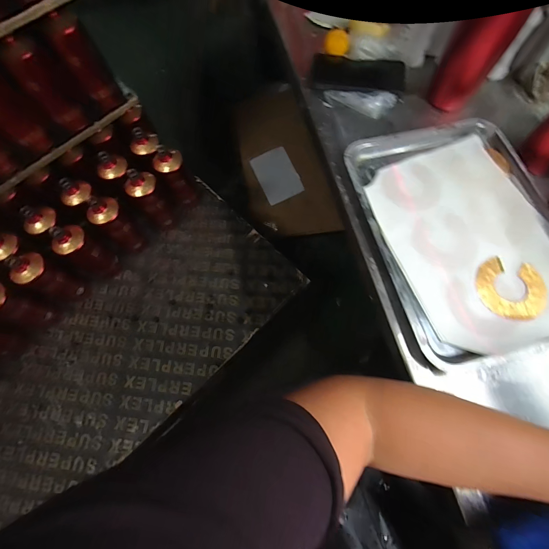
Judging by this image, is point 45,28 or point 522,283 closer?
point 522,283

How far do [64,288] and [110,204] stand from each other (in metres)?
0.268

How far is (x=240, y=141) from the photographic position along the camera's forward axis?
1.117 m

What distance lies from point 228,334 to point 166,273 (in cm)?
24.4

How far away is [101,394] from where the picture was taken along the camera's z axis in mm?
694

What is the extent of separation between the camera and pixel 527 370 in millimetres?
324

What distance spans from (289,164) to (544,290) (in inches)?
35.22

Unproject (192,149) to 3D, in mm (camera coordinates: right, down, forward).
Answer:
(-345, -525, 1179)

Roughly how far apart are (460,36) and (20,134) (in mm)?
875

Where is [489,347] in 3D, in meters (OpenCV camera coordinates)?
(0.252, 0.085, 0.329)

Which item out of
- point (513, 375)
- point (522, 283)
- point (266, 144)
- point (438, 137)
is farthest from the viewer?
point (266, 144)

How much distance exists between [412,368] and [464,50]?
0.474 meters

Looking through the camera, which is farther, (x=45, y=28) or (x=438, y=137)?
(x=45, y=28)

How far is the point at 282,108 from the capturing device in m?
1.061

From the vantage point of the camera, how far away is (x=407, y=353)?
0.334 m

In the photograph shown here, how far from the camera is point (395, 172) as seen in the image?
0.426 metres

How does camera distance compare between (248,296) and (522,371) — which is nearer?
(522,371)

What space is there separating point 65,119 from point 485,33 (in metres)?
0.839

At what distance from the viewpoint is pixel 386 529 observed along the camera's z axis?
0.307 meters

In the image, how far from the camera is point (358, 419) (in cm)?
21.8

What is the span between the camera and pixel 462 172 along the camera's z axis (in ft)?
1.390

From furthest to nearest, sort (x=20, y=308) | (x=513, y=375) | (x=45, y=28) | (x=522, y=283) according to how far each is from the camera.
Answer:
(x=20, y=308)
(x=45, y=28)
(x=522, y=283)
(x=513, y=375)

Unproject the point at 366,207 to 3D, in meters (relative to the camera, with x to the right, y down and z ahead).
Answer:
(0.129, -0.094, 0.393)
